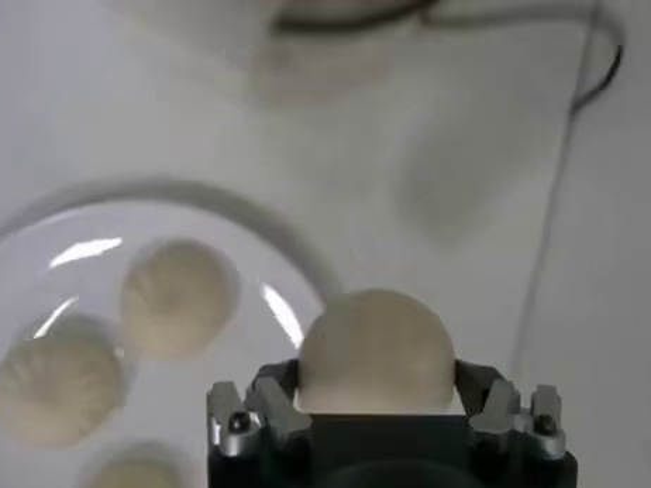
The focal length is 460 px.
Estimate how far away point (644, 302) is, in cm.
48.0
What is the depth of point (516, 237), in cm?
49.9
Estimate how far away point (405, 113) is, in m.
0.466
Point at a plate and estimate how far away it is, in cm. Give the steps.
Location: (37, 285)
Edge pixels: (110, 202), (110, 459)
Apparent span = 459 − 202 = 257 px
Physical span ≈ 21.9 cm
Depth = focal length × physical span ÷ apparent span = 460 × 21.9 ÷ 257 = 39.2 cm
